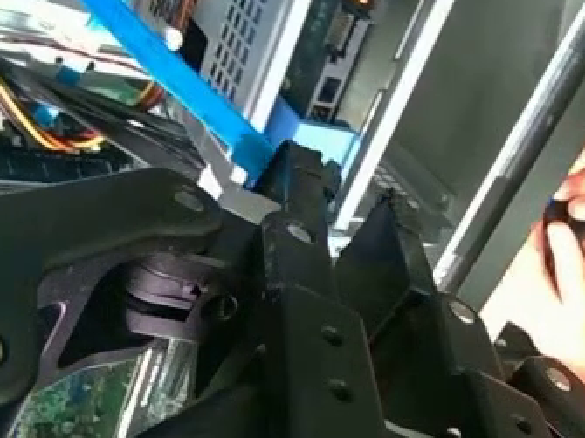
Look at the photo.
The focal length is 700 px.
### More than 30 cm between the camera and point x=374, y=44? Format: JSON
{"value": false}

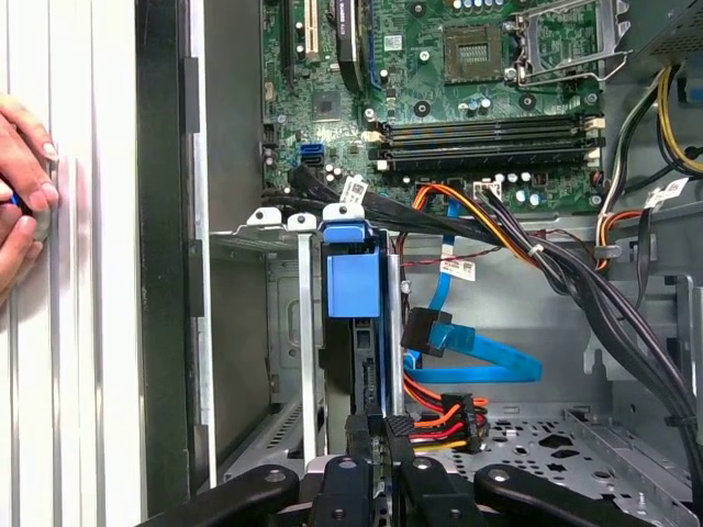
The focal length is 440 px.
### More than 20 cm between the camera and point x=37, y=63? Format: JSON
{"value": true}

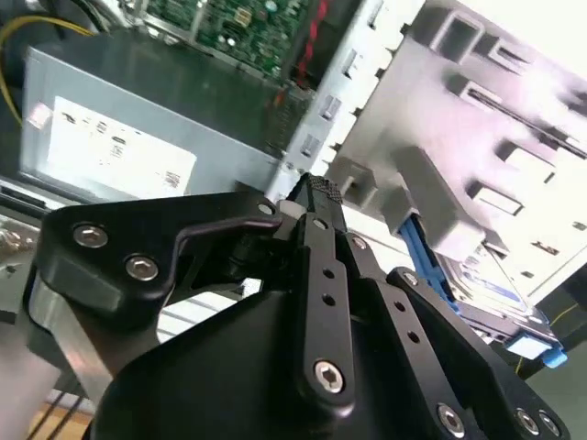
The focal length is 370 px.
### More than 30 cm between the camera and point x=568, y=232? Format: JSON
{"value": true}

